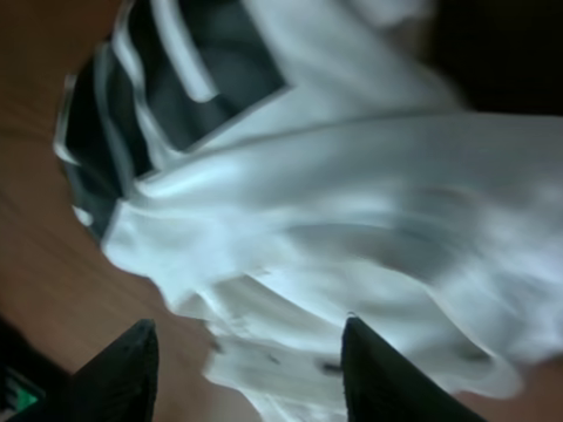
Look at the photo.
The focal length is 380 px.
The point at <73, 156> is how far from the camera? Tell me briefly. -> 5.7 inches from the camera.
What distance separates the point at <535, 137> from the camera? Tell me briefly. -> 4.6 inches, roughly.
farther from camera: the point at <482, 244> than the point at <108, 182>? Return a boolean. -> False
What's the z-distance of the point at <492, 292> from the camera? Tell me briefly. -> Roughly 5.2 inches from the viewpoint.
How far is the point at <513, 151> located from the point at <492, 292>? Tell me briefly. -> Close to 1.9 inches.
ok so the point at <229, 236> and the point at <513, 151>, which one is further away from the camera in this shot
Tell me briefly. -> Looks like the point at <229, 236>.
